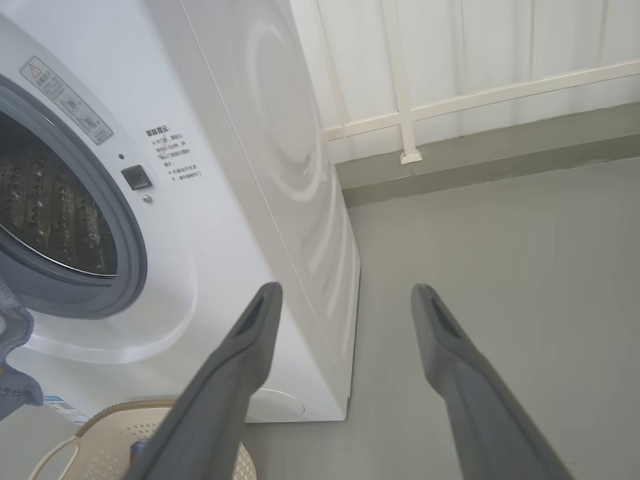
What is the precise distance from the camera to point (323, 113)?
1.06 m

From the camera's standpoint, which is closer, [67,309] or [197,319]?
[197,319]

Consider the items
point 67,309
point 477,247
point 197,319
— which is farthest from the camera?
point 477,247

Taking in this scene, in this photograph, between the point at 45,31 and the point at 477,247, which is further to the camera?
the point at 477,247

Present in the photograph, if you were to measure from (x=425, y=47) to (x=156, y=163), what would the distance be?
93.5cm

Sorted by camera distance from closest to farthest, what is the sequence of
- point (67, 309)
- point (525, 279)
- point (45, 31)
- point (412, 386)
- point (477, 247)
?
point (45, 31) → point (67, 309) → point (412, 386) → point (525, 279) → point (477, 247)

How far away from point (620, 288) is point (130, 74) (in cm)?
78.3

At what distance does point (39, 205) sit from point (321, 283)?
499 mm

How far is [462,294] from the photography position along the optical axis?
66.2 cm

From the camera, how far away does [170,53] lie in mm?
234

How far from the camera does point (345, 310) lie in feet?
1.99

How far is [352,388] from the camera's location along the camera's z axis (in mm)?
569

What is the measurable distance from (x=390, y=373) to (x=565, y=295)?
0.36m

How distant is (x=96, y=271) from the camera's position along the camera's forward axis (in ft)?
1.61

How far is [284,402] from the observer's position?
48.4cm

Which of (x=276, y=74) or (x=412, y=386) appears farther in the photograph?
(x=412, y=386)

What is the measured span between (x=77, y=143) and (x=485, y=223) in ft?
2.74

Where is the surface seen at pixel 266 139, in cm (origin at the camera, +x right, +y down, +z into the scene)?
(-6.0, -11.2, 36.7)

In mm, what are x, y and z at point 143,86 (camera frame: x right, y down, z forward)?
(-131, -114, 244)

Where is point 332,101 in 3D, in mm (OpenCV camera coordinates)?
(40, -447, 1048)

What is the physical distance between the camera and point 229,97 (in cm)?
30.0

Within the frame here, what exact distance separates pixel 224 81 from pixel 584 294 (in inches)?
26.82

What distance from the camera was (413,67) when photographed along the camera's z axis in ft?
3.18
